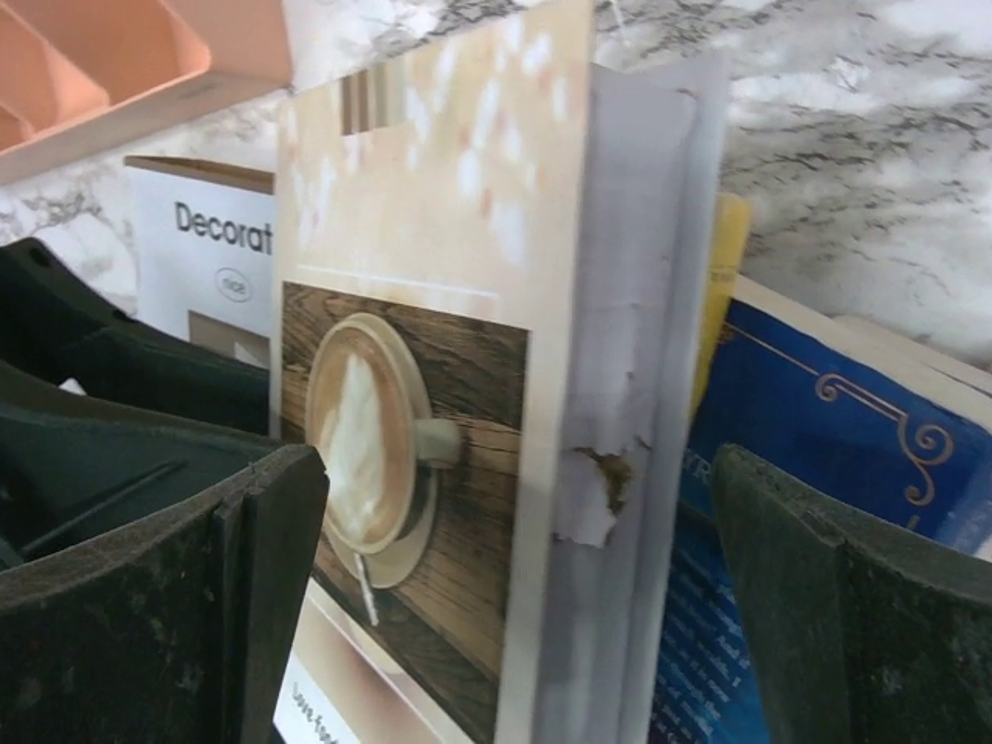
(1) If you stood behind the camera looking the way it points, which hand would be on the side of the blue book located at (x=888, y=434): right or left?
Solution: right
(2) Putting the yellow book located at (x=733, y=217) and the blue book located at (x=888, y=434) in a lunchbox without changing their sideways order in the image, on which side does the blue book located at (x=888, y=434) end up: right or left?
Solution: right
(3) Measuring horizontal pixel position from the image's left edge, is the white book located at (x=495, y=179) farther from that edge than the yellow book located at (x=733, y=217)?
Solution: no
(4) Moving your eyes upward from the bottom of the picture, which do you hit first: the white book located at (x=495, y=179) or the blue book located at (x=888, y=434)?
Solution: the blue book
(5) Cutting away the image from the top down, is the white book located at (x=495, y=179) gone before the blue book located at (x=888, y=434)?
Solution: yes
